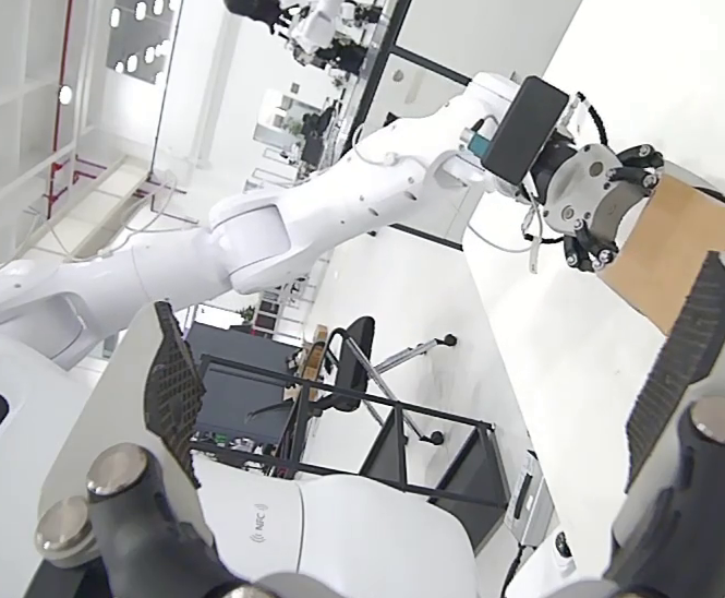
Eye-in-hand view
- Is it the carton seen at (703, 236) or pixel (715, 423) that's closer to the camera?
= pixel (715, 423)
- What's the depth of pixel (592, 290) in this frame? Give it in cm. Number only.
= 49.6
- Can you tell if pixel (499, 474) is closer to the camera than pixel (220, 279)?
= No.
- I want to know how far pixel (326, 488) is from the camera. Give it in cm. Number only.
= 54.9
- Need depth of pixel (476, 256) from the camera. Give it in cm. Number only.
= 79.6
